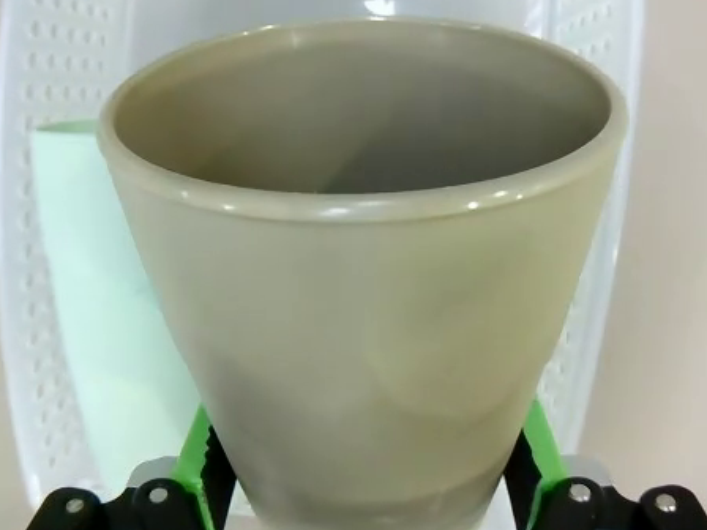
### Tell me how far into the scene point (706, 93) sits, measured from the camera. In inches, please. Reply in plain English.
The distance from the camera to point (706, 93) comes out to 9.1 inches.

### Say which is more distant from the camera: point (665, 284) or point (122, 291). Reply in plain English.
When point (665, 284) and point (122, 291) are compared by camera distance, the farther is point (665, 284).

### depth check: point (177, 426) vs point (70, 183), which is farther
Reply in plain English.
Of the two, point (177, 426) and point (70, 183), the farther is point (177, 426).

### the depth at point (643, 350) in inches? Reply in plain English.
Relative to the camera, point (643, 350) sits at a depth of 9.7 inches.

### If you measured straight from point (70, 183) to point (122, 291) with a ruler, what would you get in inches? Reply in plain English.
Taking depth into account, point (70, 183) and point (122, 291) are 1.4 inches apart.

